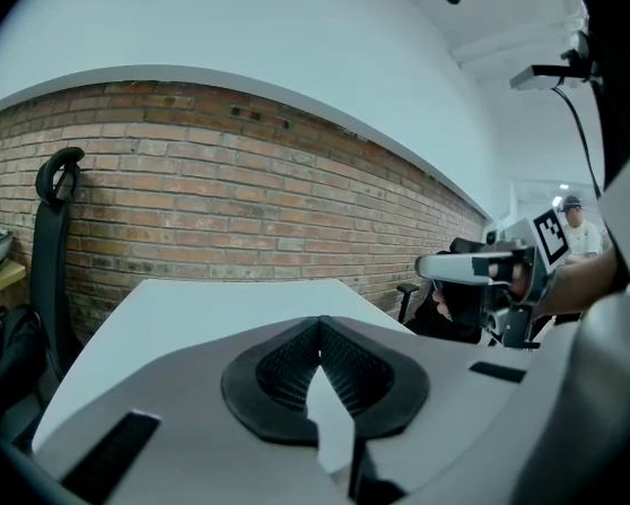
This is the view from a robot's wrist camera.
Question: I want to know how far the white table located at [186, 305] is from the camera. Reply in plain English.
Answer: That's 41.4 cm.

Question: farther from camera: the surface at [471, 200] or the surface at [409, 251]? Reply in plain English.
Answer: the surface at [471, 200]

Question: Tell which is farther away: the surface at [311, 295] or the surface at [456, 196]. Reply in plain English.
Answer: The surface at [456, 196] is further.

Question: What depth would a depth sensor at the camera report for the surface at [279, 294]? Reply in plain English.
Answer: The camera is 59.0 cm from the surface at [279, 294].

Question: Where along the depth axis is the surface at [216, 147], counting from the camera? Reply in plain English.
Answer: 46.2 cm.

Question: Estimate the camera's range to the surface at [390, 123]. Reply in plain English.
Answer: Around 57.7 cm.

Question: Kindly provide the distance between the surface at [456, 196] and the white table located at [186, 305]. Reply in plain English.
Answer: I get 197.4 cm.

